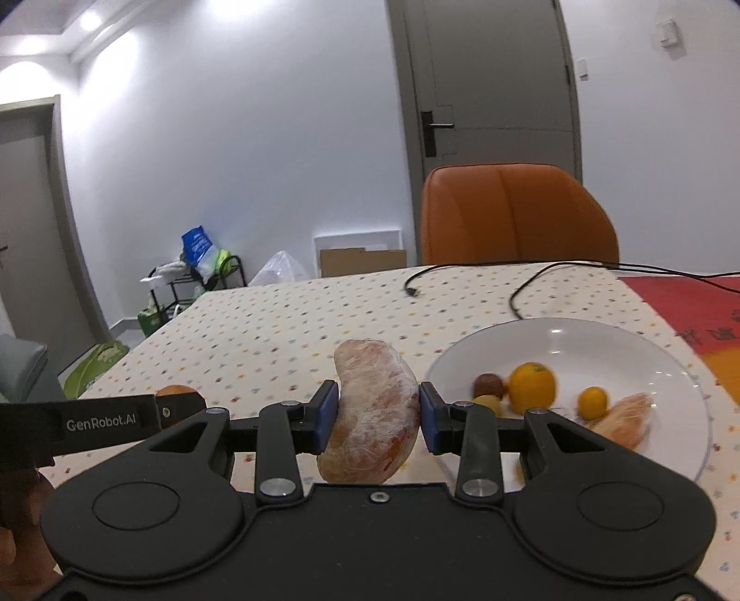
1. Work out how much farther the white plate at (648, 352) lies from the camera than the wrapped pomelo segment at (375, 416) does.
It's 9.5 centimeters farther away.
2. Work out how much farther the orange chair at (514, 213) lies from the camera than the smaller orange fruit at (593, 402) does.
It's 48.1 centimeters farther away.
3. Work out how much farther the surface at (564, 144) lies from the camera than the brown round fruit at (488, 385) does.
It's 119.1 centimeters farther away.
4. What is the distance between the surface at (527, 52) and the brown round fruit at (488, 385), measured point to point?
Roughly 178.7 centimeters in a straight line.
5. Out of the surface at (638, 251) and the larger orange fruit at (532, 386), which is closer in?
Looks like the larger orange fruit at (532, 386).
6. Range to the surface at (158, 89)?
The depth is 151.7 centimeters.
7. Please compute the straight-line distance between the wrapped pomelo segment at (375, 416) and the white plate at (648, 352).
roughly 24.3 centimeters
